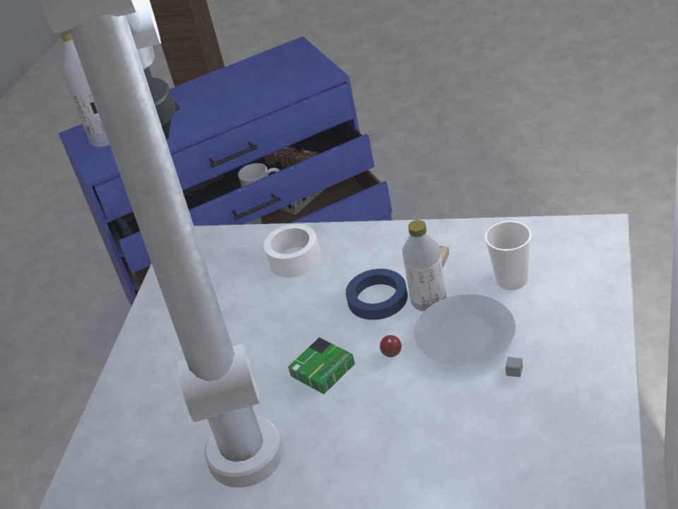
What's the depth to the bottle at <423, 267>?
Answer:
5.7 feet.
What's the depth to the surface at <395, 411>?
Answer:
5.4 feet.
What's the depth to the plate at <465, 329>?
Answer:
5.8 feet.
